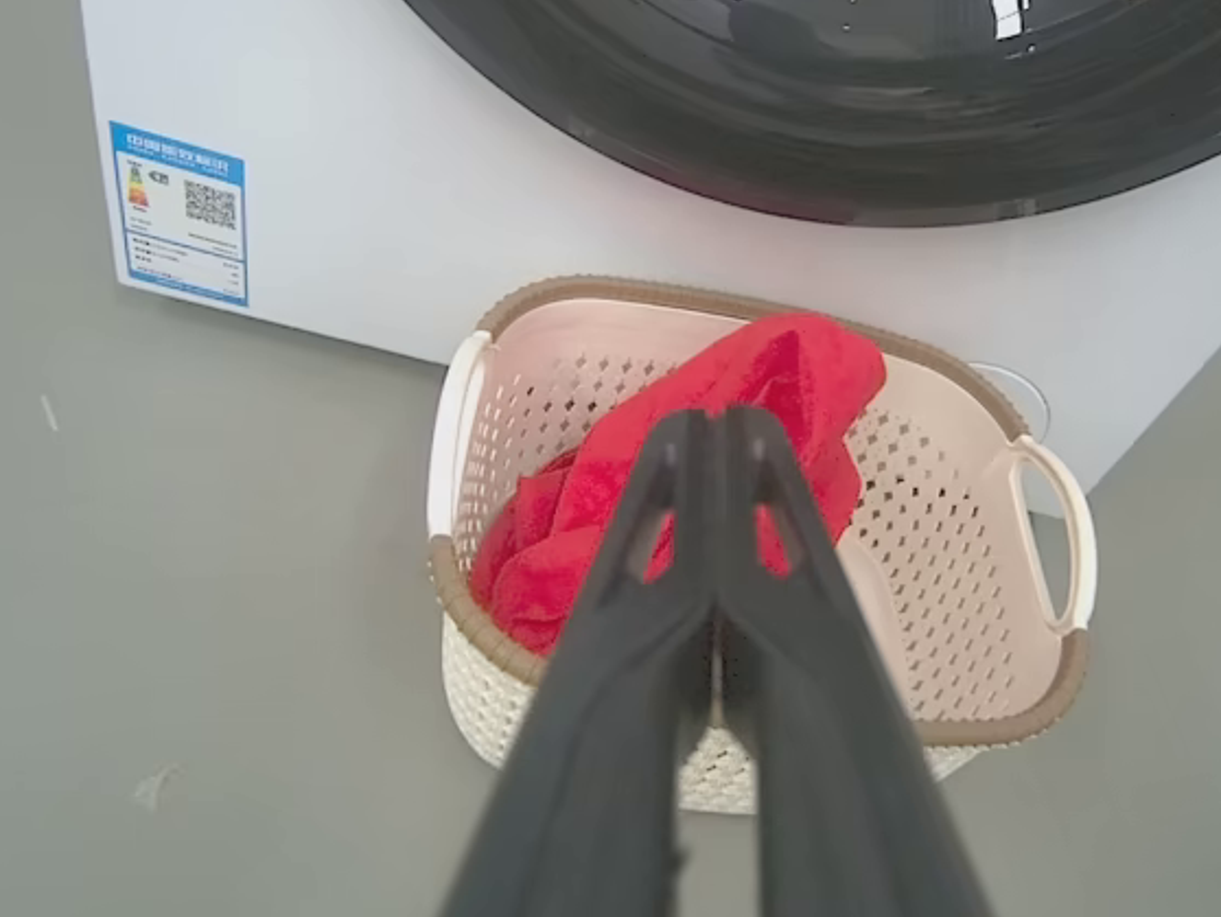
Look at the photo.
Operator: I'm curious how wide the blue label sticker at (182,184) is. Use a full sentence.
Robot: Edge to edge, the blue label sticker at (182,184) spans 7 cm.
Operator: How far away does the blue label sticker at (182,184) sit from the point where this was shot? Use a full sentence.
Robot: The camera depth at the blue label sticker at (182,184) is 56 cm.
Operator: distance camera the basket at (583,338)
Use a full sentence.
Robot: In camera coordinates, the basket at (583,338) has a depth of 57 cm.
